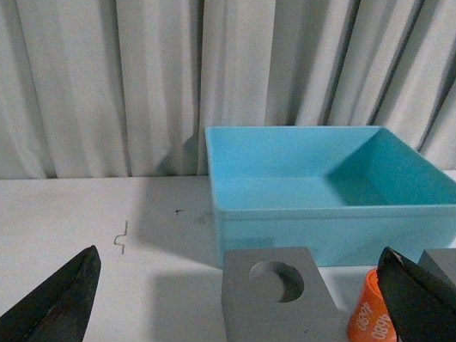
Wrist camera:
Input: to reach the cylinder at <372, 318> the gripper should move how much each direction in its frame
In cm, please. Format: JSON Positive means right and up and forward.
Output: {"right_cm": 15.0, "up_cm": -20.0, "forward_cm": 13.1}
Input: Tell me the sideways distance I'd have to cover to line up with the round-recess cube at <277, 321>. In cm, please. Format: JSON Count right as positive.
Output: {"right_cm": 5.4}
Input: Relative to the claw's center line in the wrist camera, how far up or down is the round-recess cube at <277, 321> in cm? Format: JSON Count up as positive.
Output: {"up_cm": -17.2}
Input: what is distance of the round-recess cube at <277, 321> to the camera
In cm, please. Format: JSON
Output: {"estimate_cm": 27.9}
